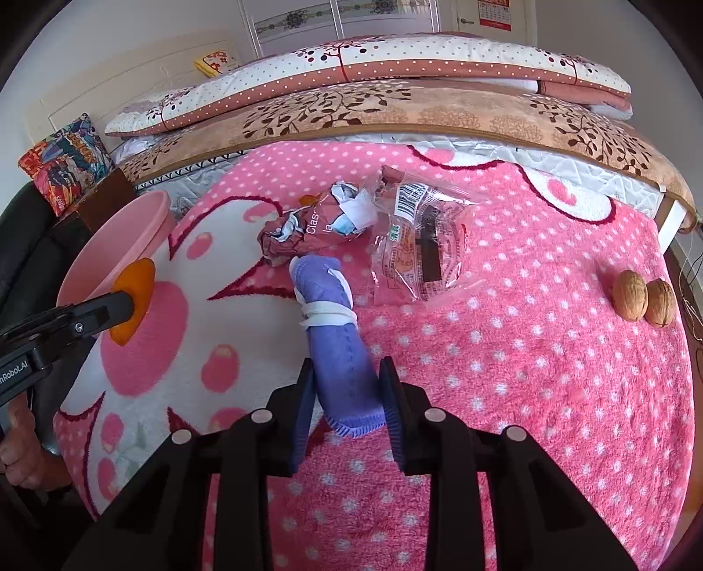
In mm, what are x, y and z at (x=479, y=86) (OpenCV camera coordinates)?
(293, -478, 416)

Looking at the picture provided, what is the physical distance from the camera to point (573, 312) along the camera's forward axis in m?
0.132

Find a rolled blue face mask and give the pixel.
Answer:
[337, 346]

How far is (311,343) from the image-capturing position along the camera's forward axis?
0.119 meters

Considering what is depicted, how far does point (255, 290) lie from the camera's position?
0.184m

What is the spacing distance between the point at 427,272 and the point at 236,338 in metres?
0.122

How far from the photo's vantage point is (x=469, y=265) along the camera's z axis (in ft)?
0.549

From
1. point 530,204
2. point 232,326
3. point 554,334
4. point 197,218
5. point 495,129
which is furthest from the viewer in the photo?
point 495,129

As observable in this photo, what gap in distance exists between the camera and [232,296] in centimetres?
18.4

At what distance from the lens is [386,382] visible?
10.4cm

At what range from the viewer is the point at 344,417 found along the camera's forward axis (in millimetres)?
104

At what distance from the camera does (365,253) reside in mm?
187

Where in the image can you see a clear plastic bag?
(418,246)

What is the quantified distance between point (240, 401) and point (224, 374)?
0.022m

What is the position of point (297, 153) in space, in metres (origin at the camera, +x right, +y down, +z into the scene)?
(-0.062, -0.172, 0.286)

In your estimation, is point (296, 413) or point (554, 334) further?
point (554, 334)

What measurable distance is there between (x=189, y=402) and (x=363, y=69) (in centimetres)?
70.9

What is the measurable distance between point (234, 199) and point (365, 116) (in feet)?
0.936

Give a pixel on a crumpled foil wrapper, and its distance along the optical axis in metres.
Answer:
[307,228], 0.162 metres
